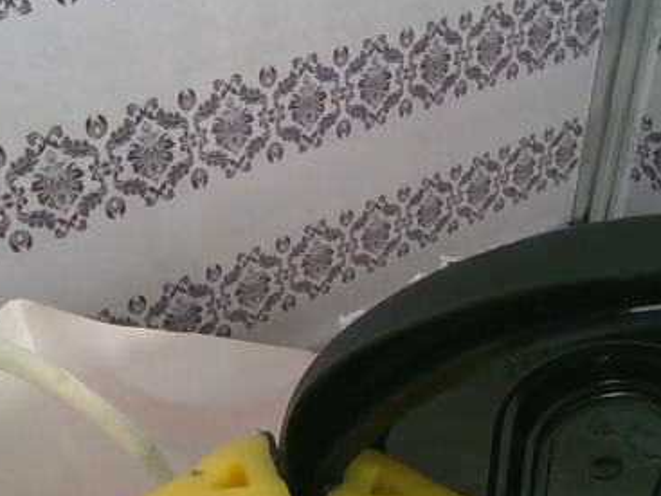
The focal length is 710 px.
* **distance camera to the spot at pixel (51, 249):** 0.43 meters
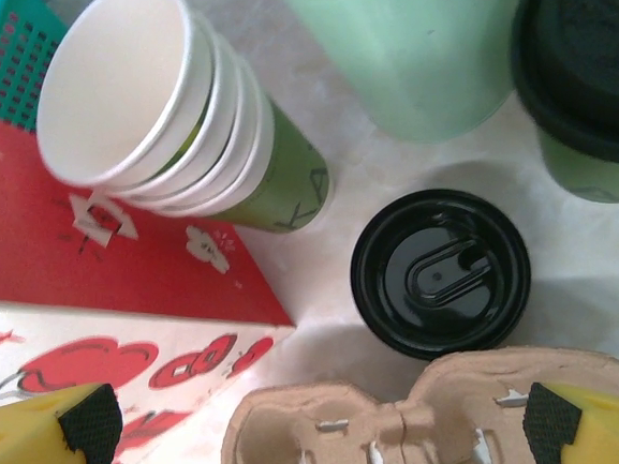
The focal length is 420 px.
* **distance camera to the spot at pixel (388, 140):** 0.28 meters
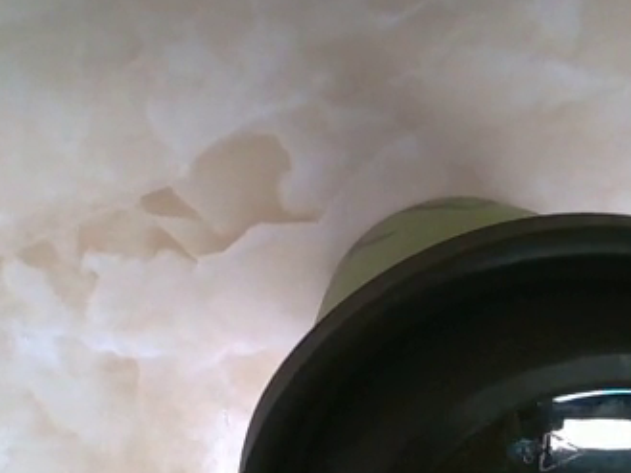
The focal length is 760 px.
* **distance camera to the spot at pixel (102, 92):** 0.19 meters
